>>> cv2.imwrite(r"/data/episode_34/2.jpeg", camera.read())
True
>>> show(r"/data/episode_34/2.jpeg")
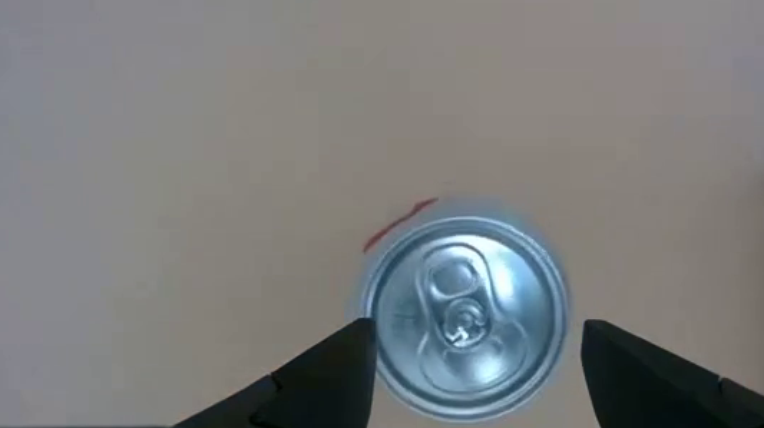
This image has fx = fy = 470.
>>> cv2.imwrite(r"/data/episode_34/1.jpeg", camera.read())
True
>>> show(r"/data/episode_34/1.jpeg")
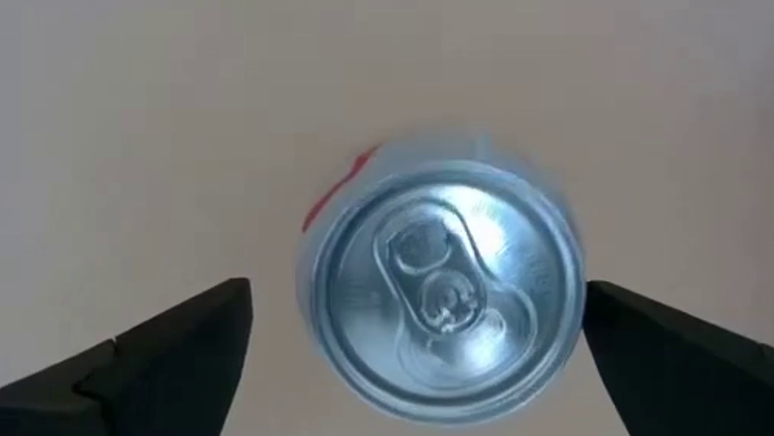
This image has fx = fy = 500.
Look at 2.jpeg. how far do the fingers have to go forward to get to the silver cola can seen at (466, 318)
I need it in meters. 0.011 meters
